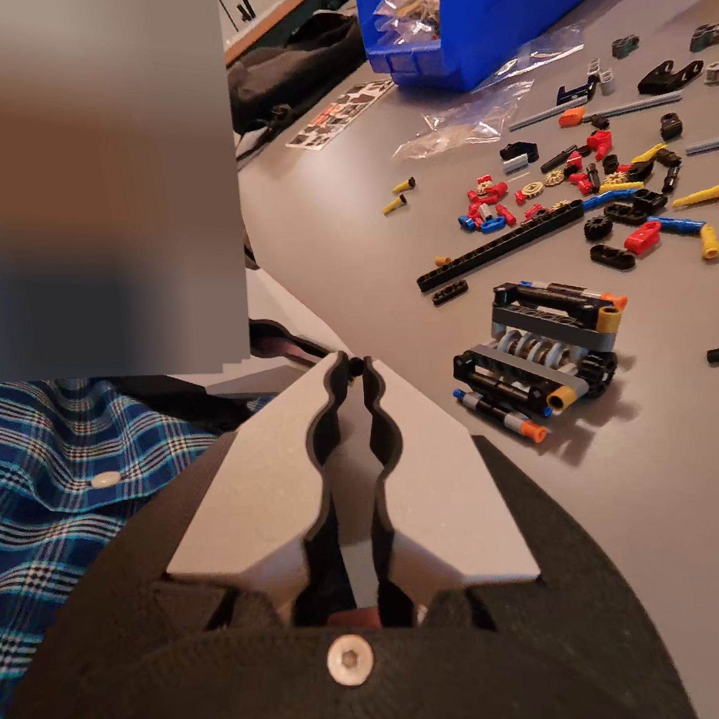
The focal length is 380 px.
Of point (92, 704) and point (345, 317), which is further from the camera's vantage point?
point (345, 317)

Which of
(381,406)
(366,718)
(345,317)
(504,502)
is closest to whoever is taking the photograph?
(366,718)

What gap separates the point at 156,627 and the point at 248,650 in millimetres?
16

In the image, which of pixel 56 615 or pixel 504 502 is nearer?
pixel 56 615

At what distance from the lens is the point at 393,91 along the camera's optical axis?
57.5 centimetres

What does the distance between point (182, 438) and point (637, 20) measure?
1.577 feet

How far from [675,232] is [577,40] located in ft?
0.905

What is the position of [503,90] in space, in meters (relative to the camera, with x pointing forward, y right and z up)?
(0.390, 0.136, 0.248)

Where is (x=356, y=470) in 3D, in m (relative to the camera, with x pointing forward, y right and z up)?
(0.197, -0.002, -0.061)

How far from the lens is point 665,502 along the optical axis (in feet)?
0.419

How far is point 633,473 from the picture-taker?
0.138 metres

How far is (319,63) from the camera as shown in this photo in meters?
0.767

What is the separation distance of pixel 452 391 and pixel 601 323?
7.5cm

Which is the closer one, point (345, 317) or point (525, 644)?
point (525, 644)

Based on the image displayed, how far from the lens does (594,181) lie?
9.62 inches

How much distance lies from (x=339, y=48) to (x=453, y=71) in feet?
1.513

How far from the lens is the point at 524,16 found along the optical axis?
41.7cm

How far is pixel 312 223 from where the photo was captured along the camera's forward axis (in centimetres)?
43.0

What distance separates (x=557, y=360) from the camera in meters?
0.163

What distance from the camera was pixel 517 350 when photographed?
178mm

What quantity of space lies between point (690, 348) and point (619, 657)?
0.501ft

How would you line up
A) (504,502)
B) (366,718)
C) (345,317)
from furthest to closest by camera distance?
(345,317) > (504,502) > (366,718)

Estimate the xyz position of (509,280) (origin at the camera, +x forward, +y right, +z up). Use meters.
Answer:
(0.232, 0.089, 0.044)
